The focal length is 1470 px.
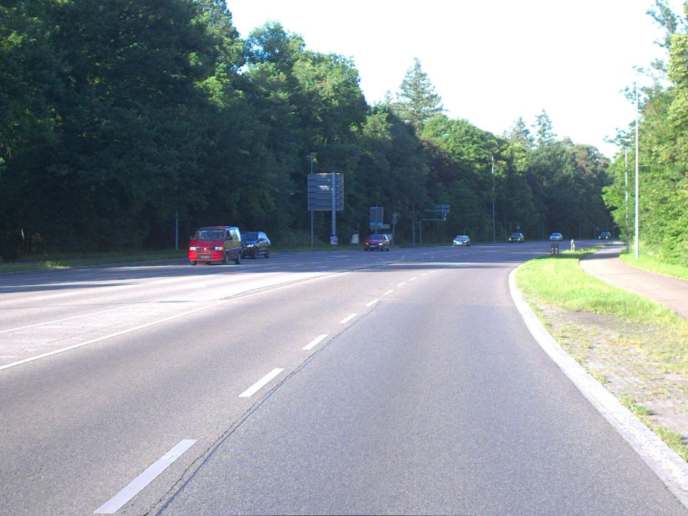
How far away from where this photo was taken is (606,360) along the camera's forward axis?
65.4 feet

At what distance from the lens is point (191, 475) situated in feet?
32.1

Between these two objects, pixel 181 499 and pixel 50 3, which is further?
pixel 50 3

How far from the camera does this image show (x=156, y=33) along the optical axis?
7960 cm

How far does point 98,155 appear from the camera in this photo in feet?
255

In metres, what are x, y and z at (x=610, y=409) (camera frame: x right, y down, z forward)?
(2.52, 1.42, 13.94)

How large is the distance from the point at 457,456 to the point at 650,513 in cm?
228

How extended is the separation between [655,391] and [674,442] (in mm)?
4273

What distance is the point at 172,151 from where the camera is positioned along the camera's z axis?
7932cm

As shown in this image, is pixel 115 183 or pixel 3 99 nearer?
pixel 3 99

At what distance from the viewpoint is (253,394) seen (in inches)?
578

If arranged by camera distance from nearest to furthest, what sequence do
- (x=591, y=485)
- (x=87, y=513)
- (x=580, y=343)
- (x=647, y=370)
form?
(x=87, y=513), (x=591, y=485), (x=647, y=370), (x=580, y=343)

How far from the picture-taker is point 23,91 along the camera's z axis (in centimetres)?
6394

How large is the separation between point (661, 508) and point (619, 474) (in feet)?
4.18

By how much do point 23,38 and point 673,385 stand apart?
49269 millimetres

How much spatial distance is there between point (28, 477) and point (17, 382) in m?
6.00

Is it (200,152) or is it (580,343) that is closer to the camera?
(580,343)

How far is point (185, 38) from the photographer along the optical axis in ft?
259

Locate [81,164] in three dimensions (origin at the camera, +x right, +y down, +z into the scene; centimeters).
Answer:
(-1352, -482, 7588)

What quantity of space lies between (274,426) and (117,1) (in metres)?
68.5

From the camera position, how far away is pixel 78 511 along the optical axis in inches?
328

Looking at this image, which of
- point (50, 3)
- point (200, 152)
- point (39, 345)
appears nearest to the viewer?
point (39, 345)

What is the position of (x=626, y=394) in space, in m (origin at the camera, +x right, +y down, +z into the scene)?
(2.93, 1.41, 15.31)
